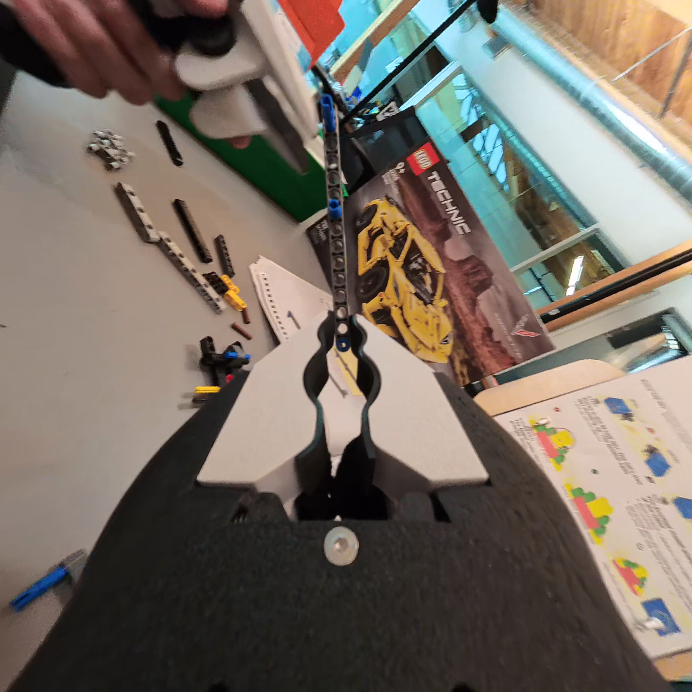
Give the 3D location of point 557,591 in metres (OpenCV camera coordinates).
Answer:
(0.034, 0.039, 0.046)

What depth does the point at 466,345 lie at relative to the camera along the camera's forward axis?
17.07 inches

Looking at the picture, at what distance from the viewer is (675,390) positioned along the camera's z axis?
1.334 ft

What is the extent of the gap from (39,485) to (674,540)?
59.9cm

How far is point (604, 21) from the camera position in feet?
10.141

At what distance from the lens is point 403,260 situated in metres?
0.477

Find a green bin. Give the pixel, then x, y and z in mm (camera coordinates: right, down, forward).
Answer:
(262, 168), at (-127, -269, 441)

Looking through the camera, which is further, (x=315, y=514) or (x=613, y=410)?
(x=613, y=410)

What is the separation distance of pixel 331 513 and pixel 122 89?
34.0cm

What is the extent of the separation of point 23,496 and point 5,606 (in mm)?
40

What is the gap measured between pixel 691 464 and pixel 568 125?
15.272 ft

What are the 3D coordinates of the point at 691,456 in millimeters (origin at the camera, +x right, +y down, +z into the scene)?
(445, 143, 375)

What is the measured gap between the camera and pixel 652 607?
0.328 metres

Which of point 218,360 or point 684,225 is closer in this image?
point 218,360

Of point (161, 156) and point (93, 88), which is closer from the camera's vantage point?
point (93, 88)

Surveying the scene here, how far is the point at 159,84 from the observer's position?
0.178 meters

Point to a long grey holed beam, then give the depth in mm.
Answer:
(336, 239), 139 mm

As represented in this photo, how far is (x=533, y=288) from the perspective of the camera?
14.297 ft

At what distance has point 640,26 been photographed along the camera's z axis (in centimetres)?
278.4
